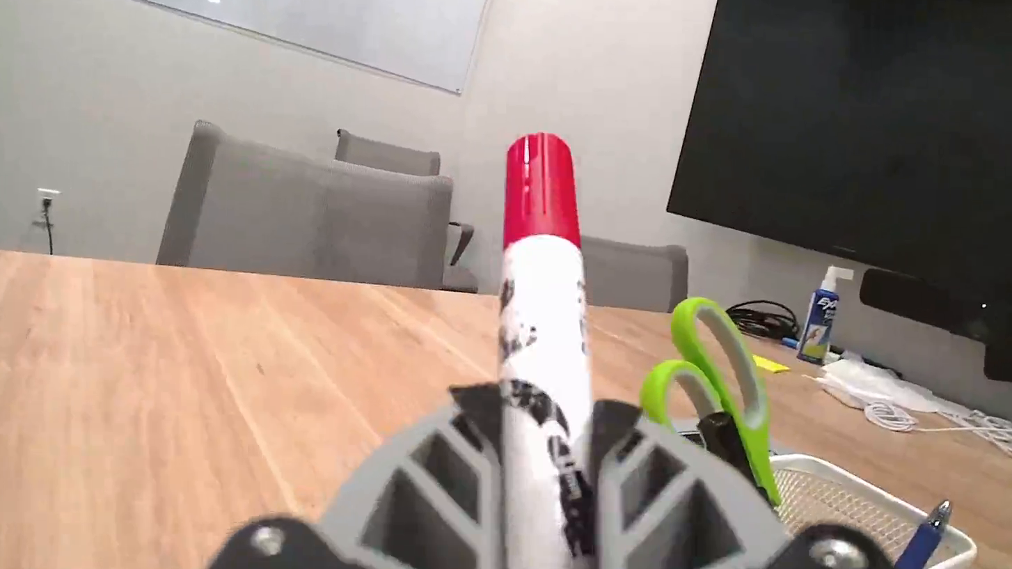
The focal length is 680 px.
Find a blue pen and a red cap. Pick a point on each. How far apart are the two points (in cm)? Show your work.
Blue pen: pixel (926, 535), depth ≈ 27.1 cm
Red cap: pixel (541, 191), depth ≈ 15.4 cm
Difference across the image ≈ 21.4 cm
Depth difference = 27.1 - 15.4 = 11.7 cm
Distance = √(difference across the image² + depth difference²) = √(21.4² + 11.7²) = 24.4 cm
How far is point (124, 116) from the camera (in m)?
2.180
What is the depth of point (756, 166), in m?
1.526
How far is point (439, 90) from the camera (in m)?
2.832
